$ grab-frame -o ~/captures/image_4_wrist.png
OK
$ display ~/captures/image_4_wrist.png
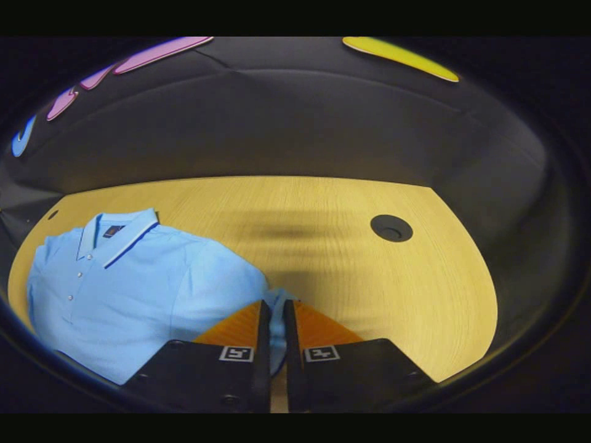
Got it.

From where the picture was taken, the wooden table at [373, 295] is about 6.1 inches away.
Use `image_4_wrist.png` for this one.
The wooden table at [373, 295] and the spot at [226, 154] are 12.6 inches apart.
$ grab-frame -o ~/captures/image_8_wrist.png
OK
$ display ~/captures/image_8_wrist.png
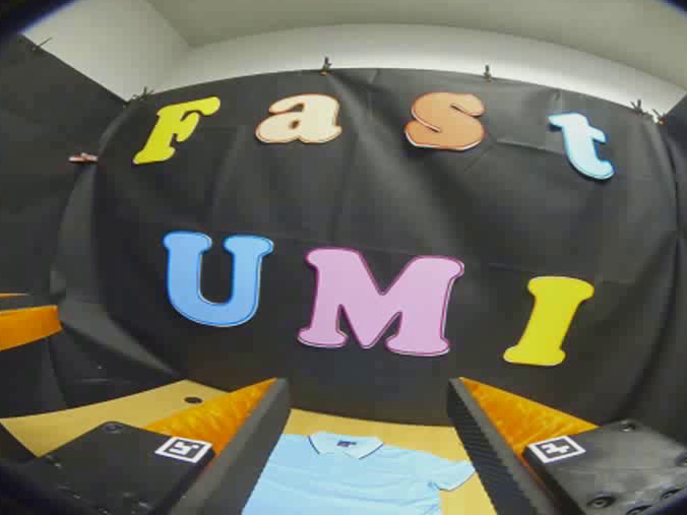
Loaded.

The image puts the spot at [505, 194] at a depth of 25.8 inches.
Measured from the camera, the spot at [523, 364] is 26.6 inches away.
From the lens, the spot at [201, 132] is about 29.4 inches away.
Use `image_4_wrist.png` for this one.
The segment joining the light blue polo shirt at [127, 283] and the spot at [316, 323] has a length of 7.6 inches.
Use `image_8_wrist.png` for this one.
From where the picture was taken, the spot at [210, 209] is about 29.5 inches away.
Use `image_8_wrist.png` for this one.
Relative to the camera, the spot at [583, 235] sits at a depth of 24.6 inches.
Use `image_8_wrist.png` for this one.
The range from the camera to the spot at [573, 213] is 24.7 inches.
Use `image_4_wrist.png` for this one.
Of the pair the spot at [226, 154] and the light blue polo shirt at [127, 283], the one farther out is the spot at [226, 154].
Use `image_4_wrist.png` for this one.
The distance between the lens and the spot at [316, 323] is 3.8 inches.
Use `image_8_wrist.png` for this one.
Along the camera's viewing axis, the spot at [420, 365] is 28.2 inches out.
